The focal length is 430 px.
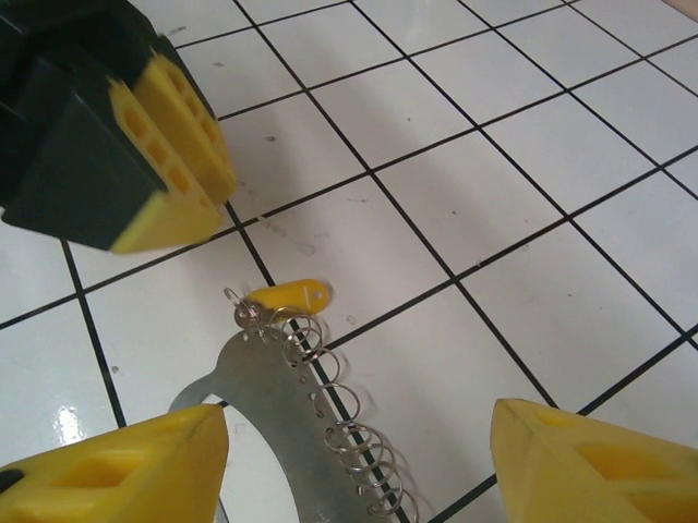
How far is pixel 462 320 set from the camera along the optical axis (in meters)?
0.253

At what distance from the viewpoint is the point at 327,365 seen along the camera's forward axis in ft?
0.773

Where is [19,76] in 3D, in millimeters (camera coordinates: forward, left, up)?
(122, 94, 54)

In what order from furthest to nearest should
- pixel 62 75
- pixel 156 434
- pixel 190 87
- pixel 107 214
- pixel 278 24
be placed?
1. pixel 278 24
2. pixel 190 87
3. pixel 107 214
4. pixel 62 75
5. pixel 156 434

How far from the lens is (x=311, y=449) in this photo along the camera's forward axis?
213 mm

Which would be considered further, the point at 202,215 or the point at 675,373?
the point at 675,373

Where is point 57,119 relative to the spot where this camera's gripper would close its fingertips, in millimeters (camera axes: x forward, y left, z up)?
(33, 88, 78)

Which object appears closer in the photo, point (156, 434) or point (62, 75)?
point (156, 434)

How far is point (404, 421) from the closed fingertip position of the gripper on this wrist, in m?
0.141

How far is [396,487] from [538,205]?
0.683ft

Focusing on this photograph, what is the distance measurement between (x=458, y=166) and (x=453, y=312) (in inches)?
4.66

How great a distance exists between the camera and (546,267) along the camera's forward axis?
10.82 inches

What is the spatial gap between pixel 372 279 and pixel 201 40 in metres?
0.276

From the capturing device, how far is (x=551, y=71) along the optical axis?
37.9 cm

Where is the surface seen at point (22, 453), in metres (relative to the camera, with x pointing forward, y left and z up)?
(0.205, 0.157, -0.090)

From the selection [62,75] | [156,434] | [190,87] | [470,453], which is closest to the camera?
[156,434]

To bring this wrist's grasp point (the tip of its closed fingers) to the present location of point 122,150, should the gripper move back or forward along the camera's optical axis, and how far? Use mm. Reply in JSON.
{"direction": "forward", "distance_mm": 38}

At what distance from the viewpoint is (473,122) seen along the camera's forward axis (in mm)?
340

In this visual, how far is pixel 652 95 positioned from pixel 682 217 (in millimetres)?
135

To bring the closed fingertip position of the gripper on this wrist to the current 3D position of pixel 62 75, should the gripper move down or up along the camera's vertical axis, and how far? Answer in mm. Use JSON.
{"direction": "up", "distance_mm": 89}

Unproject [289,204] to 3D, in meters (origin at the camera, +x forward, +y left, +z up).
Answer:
(0.290, 0.040, 0.041)

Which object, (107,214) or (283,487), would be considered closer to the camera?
(107,214)

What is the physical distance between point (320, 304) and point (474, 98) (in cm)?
22.7

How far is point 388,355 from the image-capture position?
24.0 centimetres

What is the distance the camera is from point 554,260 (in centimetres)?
27.8

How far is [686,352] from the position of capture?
250 mm

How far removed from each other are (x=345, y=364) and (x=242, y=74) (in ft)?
0.845
